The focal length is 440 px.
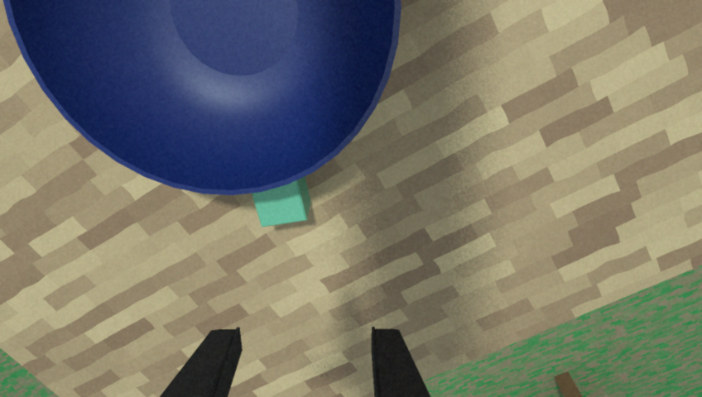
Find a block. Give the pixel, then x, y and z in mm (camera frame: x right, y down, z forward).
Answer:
[283,203], at (-42, 3, 279)

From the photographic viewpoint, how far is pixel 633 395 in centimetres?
142.3

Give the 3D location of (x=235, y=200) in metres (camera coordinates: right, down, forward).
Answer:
(-0.081, 0.001, 0.311)

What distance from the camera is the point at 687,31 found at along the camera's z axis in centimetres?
26.3

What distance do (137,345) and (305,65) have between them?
271mm

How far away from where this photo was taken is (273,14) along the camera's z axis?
25.7 centimetres

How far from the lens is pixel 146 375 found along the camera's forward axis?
1.252 feet

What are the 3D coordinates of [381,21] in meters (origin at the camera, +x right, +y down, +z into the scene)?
(0.015, -0.088, 0.220)

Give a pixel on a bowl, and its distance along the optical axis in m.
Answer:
[212,82], 0.272 m

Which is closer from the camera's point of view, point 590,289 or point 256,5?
point 256,5

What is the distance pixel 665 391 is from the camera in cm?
141.4

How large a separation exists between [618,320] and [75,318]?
1399 millimetres

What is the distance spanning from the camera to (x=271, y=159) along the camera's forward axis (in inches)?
10.08

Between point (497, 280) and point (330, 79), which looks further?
point (497, 280)

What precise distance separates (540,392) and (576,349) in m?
0.196

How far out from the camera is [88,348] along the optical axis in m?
0.369

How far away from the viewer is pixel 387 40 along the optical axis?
215mm

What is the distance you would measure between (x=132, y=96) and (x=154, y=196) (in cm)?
8.1

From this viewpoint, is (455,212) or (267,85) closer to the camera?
(267,85)
